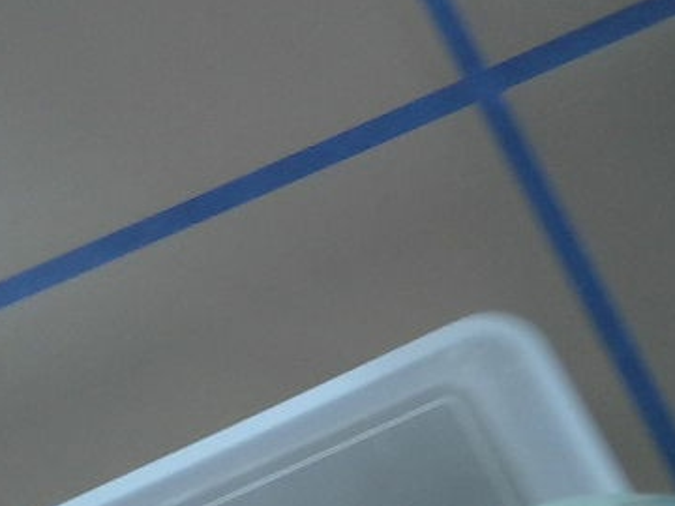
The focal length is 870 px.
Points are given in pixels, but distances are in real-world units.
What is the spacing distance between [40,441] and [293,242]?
0.12 metres

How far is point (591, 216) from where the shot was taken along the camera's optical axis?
0.32 m

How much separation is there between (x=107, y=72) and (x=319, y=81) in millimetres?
81

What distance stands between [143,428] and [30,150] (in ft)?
0.38

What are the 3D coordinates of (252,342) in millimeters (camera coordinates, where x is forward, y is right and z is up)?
(314, -31, -32)

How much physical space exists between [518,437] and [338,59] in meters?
0.15

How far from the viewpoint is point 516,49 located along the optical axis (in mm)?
333

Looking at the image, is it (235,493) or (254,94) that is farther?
(254,94)

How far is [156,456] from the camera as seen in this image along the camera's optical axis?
30.6 centimetres

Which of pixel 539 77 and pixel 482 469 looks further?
pixel 539 77

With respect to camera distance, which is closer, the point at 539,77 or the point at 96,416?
the point at 96,416

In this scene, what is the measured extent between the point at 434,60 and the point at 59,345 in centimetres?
17.4

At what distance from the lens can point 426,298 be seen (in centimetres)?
31.5

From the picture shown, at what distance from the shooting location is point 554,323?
312mm

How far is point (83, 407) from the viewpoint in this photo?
0.31m

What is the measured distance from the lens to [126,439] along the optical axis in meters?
0.31

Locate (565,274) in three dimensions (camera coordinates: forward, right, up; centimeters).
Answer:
(31.5, 8.0, -0.8)

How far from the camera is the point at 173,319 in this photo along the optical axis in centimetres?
31.6

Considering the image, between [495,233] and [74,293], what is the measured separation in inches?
6.13

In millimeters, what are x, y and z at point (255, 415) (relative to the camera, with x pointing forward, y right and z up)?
(308, -29, -58)

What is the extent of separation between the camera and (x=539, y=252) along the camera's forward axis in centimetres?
31.7
